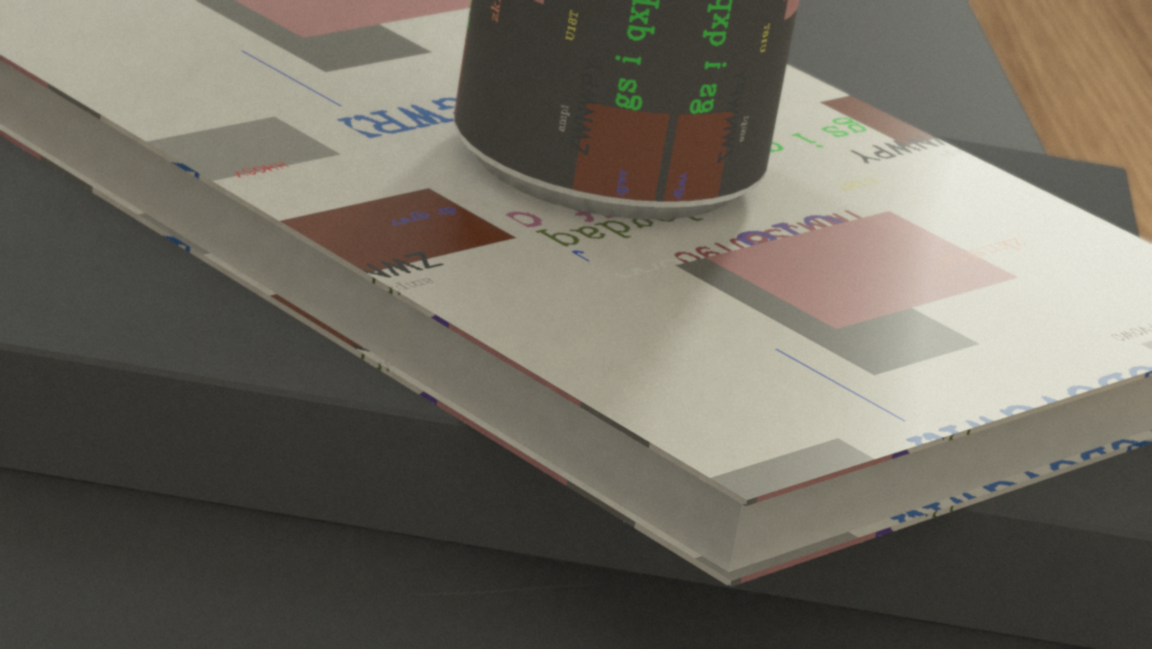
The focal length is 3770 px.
Estimate the extra distance from the camera to the spot at pixel 1141,230 compared with the spot at pixel 687,433.
Estimated 192.4 cm.
I need to know: is the spot at pixel 639,490 over 28 cm from the camera? Answer yes or no.
yes
Please tell me the depth of the spot at pixel 723,558 as seen from the camera.
Roughly 53.4 cm.
